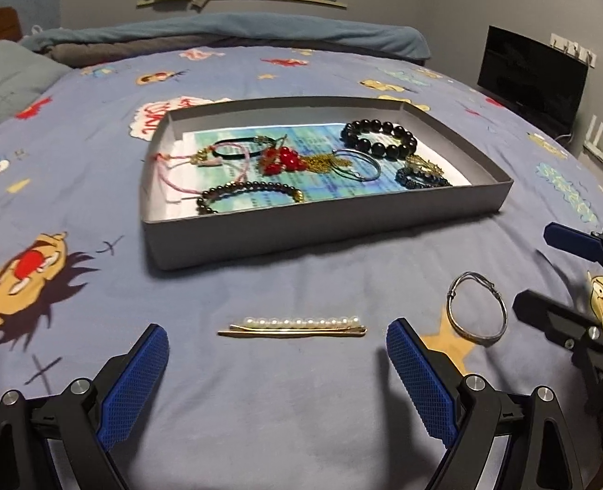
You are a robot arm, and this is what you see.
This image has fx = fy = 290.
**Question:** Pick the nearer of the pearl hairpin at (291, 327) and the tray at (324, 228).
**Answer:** Looks like the pearl hairpin.

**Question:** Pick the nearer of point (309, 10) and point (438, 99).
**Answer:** Looks like point (438, 99).

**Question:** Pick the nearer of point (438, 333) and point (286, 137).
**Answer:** Looks like point (438, 333).

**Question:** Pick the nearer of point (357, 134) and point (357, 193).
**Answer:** Looks like point (357, 193).

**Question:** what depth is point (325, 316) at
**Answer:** Around 135mm.

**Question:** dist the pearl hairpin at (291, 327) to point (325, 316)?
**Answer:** Roughly 18mm.

